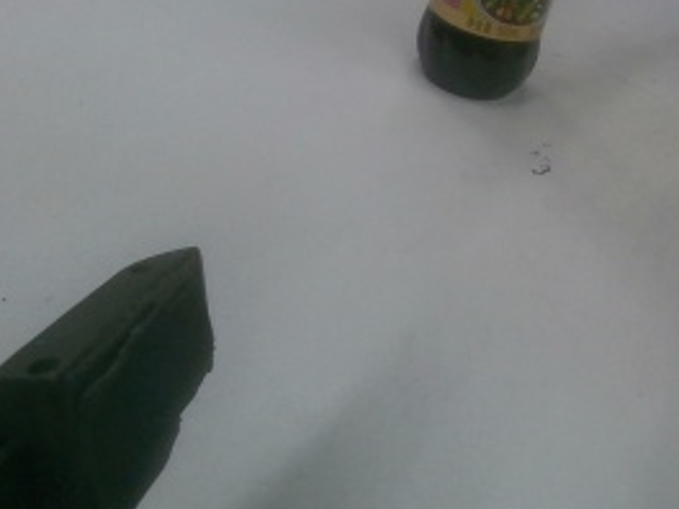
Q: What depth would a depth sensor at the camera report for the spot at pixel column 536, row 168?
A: 10.1 inches
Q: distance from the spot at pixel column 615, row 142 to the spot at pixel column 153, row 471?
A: 11.1 inches
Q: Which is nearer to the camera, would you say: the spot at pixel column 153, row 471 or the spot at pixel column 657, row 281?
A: The spot at pixel column 153, row 471
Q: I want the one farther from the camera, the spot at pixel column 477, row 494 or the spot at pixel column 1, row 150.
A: The spot at pixel column 1, row 150
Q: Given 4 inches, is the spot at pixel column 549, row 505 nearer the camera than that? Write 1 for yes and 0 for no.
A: 0
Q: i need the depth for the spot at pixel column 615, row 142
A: 11.1 inches
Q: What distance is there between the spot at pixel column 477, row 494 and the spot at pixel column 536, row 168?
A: 6.4 inches
